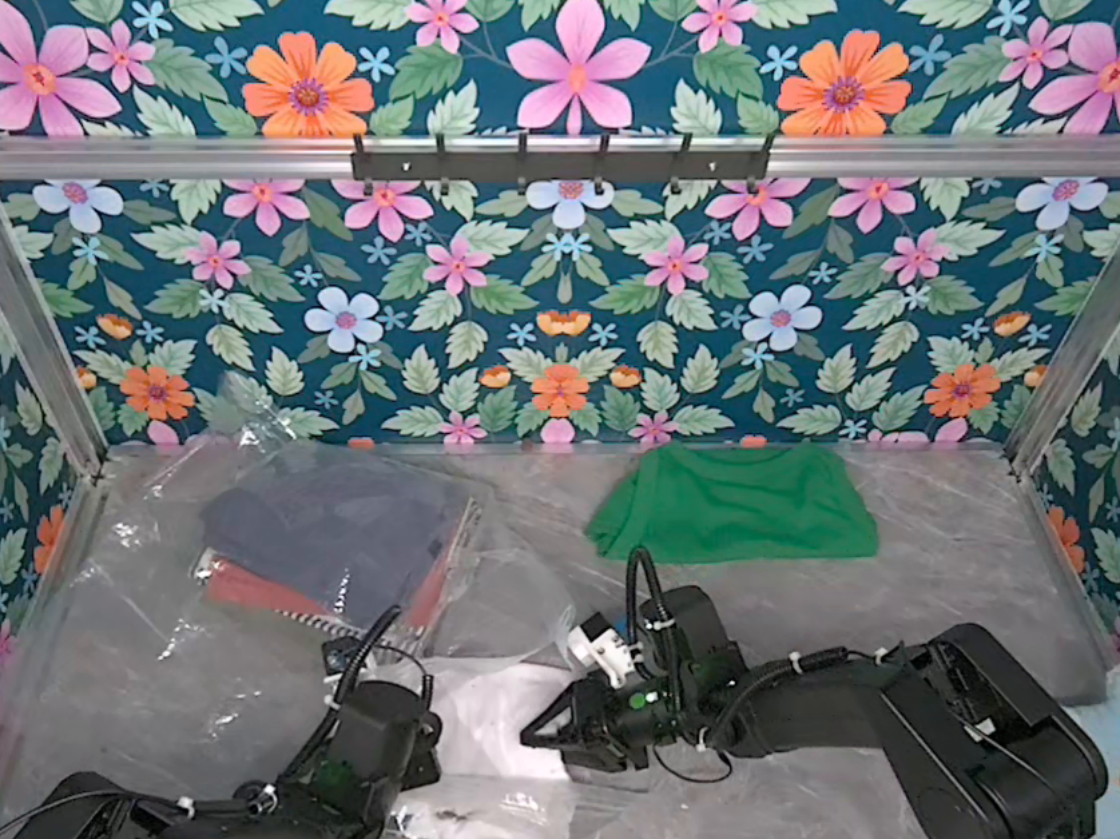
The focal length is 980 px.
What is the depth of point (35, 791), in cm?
93.8
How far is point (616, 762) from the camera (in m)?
0.901
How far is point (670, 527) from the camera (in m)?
1.132
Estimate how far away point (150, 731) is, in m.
0.994
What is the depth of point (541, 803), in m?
0.844
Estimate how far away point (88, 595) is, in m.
1.089
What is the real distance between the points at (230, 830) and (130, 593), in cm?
59.9
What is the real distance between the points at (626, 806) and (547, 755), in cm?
8.7
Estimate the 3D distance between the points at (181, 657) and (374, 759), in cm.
39.0
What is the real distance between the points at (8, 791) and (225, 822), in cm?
52.1
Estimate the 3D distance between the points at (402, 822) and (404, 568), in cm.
25.0
